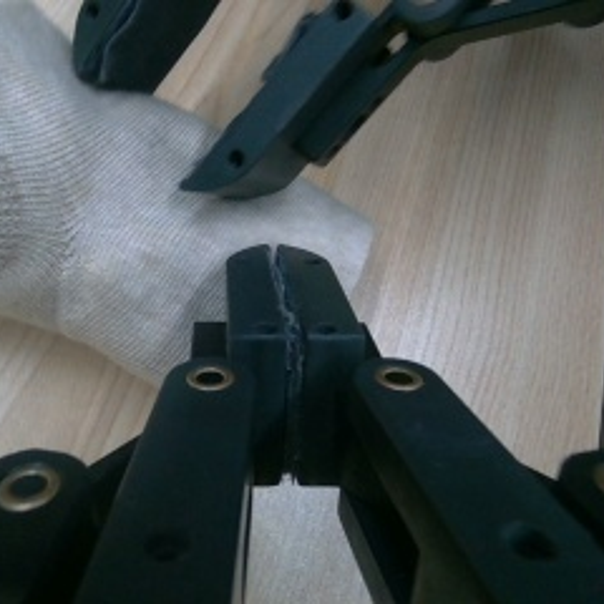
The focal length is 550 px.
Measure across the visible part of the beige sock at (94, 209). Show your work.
Actual span ~ 5.1 cm
Endpoints: (26, 317), (163, 103)
Apparent span = sqrt((163 - 26)**2 + (317 - 103)**2) = 254 px
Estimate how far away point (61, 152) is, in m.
0.097
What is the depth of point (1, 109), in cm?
9.3
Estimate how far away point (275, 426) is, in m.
0.076
